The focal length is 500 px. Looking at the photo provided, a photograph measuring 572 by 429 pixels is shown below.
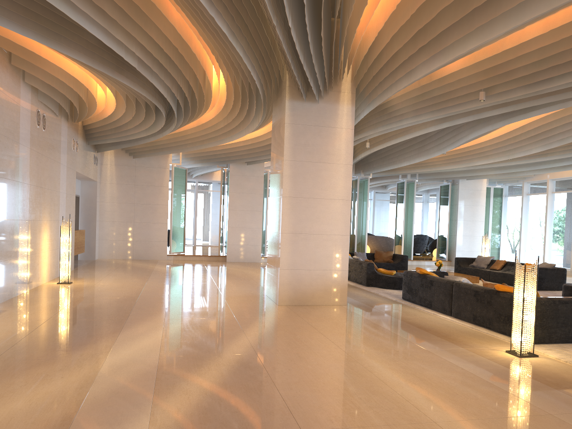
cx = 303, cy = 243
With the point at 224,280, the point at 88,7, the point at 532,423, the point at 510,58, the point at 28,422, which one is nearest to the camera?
the point at 28,422

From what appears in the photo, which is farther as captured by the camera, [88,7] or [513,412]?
[88,7]

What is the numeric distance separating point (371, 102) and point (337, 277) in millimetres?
3187

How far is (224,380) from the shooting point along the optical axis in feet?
14.3

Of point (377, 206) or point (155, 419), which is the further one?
point (377, 206)

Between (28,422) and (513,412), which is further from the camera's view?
(513,412)

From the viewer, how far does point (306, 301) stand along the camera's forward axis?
28.4 ft

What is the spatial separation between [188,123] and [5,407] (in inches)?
387

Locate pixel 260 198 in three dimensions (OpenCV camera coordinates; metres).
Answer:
(-1.55, -1.62, 18.03)

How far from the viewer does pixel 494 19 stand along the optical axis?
17.6ft

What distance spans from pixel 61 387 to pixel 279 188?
17.7 feet

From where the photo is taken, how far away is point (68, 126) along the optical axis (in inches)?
471

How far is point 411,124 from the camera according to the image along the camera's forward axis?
394 inches

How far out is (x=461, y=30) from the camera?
560cm

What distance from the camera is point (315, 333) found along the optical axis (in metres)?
6.43

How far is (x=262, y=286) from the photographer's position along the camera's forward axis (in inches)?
439

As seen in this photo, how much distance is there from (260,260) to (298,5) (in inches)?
505

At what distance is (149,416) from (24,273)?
22.0 ft

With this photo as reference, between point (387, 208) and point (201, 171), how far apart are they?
35.9ft

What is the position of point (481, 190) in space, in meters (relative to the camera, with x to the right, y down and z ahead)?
(7.29, -2.16, 20.23)

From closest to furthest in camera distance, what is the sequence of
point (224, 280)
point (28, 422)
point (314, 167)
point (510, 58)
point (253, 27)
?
point (28, 422), point (253, 27), point (510, 58), point (314, 167), point (224, 280)

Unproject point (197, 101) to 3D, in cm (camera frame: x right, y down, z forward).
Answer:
(-208, -278, 977)

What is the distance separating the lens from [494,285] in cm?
690
